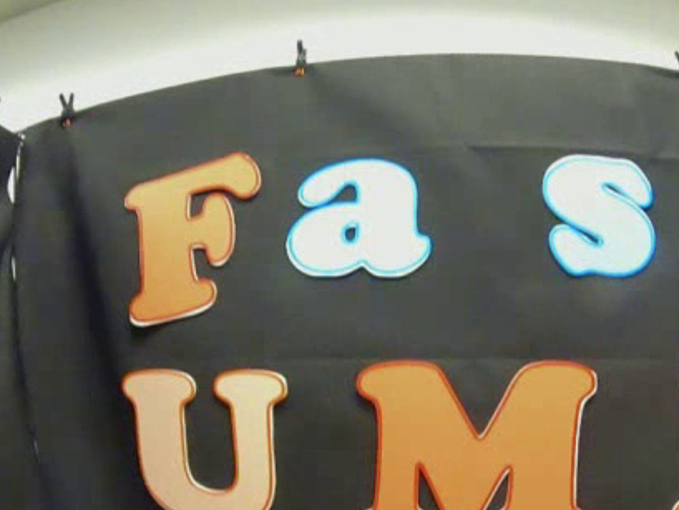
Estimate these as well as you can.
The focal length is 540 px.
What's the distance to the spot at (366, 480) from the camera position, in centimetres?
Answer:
75.3 centimetres.
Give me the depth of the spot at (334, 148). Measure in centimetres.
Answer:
95.8 centimetres.
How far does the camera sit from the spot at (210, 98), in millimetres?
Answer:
1053 millimetres.
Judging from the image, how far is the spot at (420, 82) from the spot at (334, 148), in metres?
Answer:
0.230 metres.
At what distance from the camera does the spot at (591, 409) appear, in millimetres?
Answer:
716 millimetres.
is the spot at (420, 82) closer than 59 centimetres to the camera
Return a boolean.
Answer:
False
